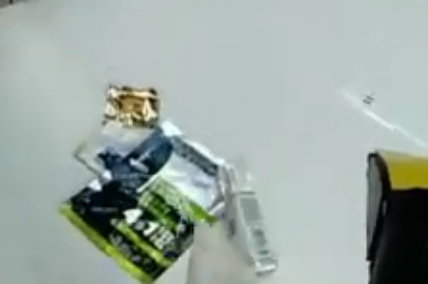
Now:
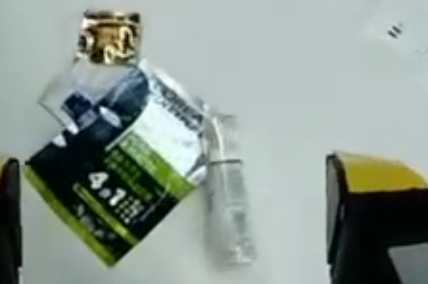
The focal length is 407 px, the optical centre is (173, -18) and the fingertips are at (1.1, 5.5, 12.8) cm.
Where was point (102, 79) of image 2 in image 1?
[130, 138]
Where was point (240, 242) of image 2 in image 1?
[262, 254]
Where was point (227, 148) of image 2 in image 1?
[242, 184]
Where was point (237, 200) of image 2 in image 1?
[254, 221]
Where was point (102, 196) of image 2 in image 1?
[137, 228]
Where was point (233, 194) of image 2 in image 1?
[250, 217]
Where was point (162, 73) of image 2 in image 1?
[180, 134]
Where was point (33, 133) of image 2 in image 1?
[71, 180]
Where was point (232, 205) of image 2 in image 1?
[250, 224]
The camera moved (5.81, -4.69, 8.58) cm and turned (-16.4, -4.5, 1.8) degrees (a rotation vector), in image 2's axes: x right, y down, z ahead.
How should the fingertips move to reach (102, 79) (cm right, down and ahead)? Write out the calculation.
Same point in image 1: (130, 138)
Lens distortion: significant, but it mostly cancels in the depth
Without the rotation = (130, 138) rotated by (16.4, 4.5, -1.8) degrees = (167, 15)
Parallax in x = 167 - 102 = 65 px
Pixels from centre = 167 - 173 = -6 px
Depth = (focal length · move right - pixels from centre · move ahead) / parallax = (407 · 5.81 - (-6) · 8.58) / 65 = (2364.67 - (-51.48)) / 65 = 2416.15 / 65 = 37.2 cm
Right of the camera ≈ -6.6 cm
Down from the camera ≈ 9.2 cm
From the fingertips = (right, down, depth) - fingertips = (-6.6, 9.2, 37.2) - (1.1, 5.5, 12.8) = (-7.7, 3.7, 24.4) cm
If I closed now, would that point be between the fingertips? no
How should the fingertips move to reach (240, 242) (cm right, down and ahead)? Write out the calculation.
Same point in image 1: (262, 254)
Lens distortion: too large to triangulate
Depth by eye ≈ 24.3 cm
Right of the camera ≈ 4.8 cm
Down from the camera ≈ 18.5 cm
From the fingertips = (right, down, depth) - fingertips = (4.8, 18.5, 24.3) - (1.1, 5.5, 12.8) = (3.7, 13.0, 11.5) cm
If I closed now, would that point be between the fingertips? no
